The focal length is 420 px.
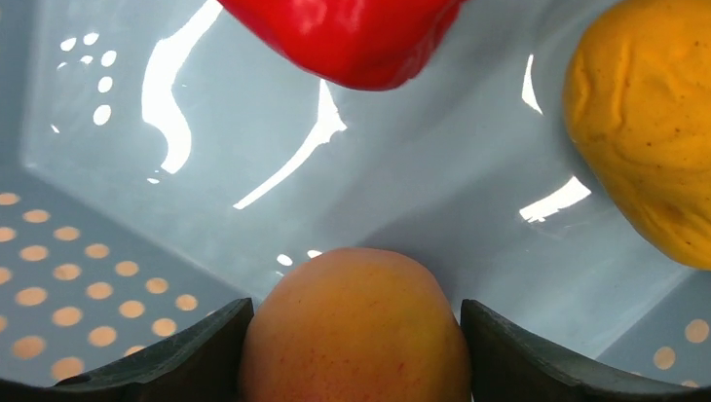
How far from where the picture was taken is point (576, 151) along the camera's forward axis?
5.68 inches

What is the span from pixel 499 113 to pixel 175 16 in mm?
122

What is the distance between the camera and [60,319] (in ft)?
0.49

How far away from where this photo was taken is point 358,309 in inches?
4.22

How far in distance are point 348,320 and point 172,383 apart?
0.136 ft

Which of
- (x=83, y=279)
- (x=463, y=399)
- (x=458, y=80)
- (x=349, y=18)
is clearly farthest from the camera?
(x=83, y=279)

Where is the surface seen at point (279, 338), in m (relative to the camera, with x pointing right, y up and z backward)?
(-0.019, -0.035, -0.106)

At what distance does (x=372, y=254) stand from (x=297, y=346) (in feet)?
0.14

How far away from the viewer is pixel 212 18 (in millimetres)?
153

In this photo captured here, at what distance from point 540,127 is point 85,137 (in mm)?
187

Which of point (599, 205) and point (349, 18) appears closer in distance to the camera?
point (349, 18)

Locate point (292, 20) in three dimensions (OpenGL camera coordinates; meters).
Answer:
(-0.013, 0.037, -0.088)

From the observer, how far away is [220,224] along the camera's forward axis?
18.9cm

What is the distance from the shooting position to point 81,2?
0.16 meters

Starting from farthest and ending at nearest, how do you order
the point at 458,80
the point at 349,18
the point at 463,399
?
the point at 458,80 → the point at 463,399 → the point at 349,18

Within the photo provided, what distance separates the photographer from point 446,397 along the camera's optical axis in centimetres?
10.5

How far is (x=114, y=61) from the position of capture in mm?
169

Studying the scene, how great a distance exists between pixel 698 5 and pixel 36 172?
9.46 inches

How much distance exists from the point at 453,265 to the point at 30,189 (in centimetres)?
18.3

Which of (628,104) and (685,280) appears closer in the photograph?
(628,104)

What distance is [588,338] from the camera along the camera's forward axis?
0.563ft

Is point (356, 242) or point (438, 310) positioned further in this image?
point (356, 242)

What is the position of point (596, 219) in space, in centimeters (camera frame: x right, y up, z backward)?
(8.8, -0.7, -15.2)
